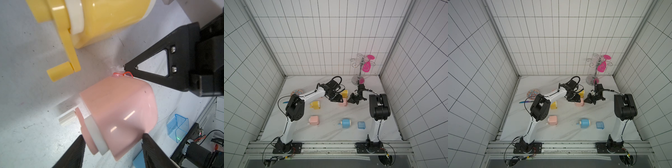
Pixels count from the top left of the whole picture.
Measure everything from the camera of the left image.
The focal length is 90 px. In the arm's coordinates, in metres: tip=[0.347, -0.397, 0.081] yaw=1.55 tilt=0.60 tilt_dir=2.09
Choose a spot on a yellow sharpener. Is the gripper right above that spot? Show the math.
Yellow sharpener: pixel (94, 18)
Spot straight below the gripper: (108, 137)
Offset right in the image ≈ -0.018 m
Offset up in the image ≈ 0.094 m
Image right, in the arm's axes = (cos(yaw), sin(yaw)) = (cos(1.55), sin(1.55)) = (0.021, 1.000)
Image up, in the arm's axes = (-sin(yaw), cos(yaw)) = (-1.000, 0.021)
Move = offset right × image right + offset up × image up = -0.018 × (0.021, 1.000) + 0.094 × (-1.000, 0.021) = (-0.094, -0.016) m
New position = tip + move = (0.347, -0.397) + (-0.094, -0.016) = (0.253, -0.413) m
Length of the move = √((-0.094)² + (-0.016)²) = 0.095 m
Lined up (within 0.02 m)? 0.095 ≥ 0.02, so no
